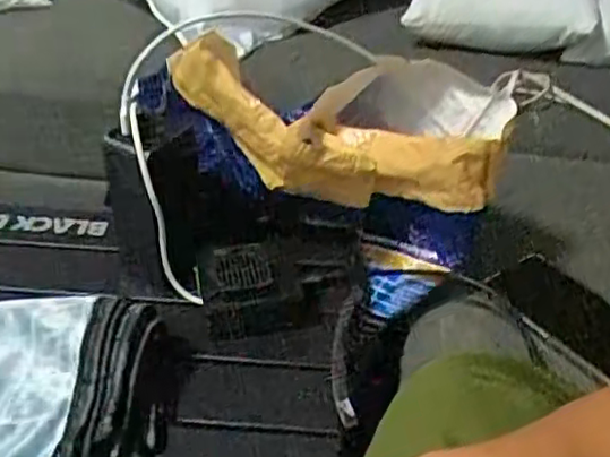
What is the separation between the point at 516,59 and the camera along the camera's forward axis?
1.029 metres

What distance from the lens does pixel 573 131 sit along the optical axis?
0.928 metres

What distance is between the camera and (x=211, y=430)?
51.9 centimetres

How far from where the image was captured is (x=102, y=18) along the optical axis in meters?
1.230

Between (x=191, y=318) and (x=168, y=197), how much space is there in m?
0.092

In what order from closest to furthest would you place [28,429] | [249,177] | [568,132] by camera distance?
1. [28,429]
2. [249,177]
3. [568,132]

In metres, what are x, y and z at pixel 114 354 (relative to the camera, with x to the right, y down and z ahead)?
(-0.121, 0.080, 0.492)

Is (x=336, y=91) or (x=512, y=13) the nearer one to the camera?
(x=336, y=91)

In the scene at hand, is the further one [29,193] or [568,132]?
[29,193]

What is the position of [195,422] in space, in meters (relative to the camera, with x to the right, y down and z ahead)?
(-0.074, 0.131, 0.521)

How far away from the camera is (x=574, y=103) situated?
3.154 ft

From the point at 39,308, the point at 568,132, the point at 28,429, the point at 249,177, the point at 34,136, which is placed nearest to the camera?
the point at 28,429

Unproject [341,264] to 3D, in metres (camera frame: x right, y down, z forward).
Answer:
(0.030, 0.030, 0.635)

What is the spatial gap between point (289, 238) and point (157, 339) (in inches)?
5.63

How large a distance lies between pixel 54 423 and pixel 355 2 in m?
0.815

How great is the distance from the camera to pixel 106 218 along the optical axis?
68.9 centimetres

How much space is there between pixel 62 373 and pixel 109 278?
184 millimetres

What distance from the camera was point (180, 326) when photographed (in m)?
0.565

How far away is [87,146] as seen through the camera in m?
1.032

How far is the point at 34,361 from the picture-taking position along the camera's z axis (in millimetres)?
519

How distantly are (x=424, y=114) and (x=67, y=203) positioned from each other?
65.3 cm

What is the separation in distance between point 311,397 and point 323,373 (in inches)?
0.91

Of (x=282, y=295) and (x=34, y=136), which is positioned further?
(x=34, y=136)
